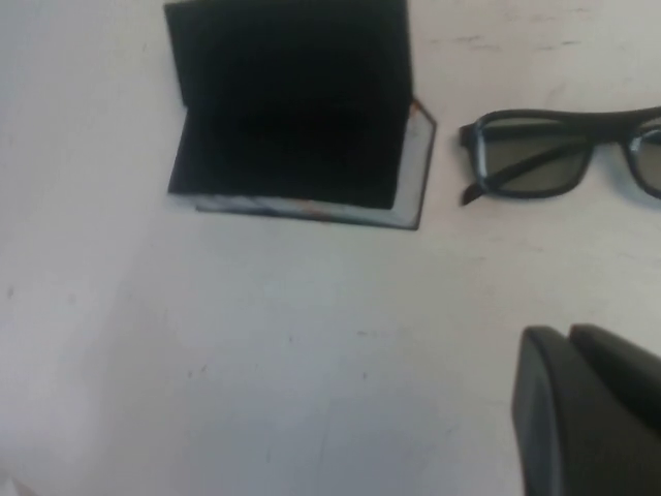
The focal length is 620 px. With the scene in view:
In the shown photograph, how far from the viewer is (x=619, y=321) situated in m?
0.287

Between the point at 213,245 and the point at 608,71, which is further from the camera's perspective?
the point at 213,245

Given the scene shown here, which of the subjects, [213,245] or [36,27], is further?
[36,27]

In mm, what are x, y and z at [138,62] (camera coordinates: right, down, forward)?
(-169, -183, 567)

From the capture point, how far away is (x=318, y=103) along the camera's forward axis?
1.253ft

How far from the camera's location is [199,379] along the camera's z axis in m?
0.412

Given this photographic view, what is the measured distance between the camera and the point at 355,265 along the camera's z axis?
37.7cm

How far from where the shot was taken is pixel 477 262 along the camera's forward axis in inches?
13.08

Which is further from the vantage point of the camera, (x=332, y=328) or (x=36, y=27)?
(x=36, y=27)

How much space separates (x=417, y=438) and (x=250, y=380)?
0.120 metres

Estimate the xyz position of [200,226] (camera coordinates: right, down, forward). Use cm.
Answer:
(-9.2, -2.8, 45.7)

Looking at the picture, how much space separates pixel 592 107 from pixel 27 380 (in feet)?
1.487

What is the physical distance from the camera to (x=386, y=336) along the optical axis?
1.152 ft

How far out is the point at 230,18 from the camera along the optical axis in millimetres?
368

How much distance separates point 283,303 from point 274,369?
43 mm

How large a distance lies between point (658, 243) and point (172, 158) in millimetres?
356

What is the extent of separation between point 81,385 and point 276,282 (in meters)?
0.179

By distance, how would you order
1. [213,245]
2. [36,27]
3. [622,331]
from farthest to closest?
[36,27]
[213,245]
[622,331]

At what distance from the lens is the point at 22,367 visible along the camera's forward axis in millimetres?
513

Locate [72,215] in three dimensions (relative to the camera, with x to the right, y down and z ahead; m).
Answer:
(-0.221, -0.043, 0.548)

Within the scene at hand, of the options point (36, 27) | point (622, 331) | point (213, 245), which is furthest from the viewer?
point (36, 27)

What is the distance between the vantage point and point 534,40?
350 mm

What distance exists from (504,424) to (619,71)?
0.613 ft
